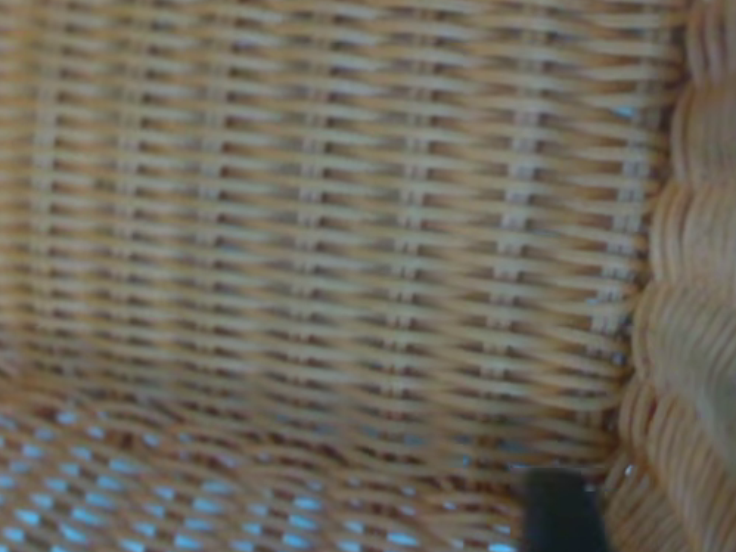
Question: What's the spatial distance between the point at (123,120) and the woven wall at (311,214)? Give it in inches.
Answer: Looks like 2.1 in.

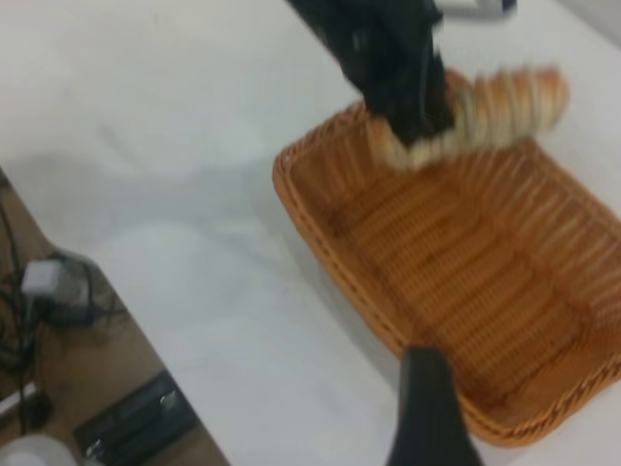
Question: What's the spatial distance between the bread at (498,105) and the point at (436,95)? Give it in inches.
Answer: Looks like 1.8 in.

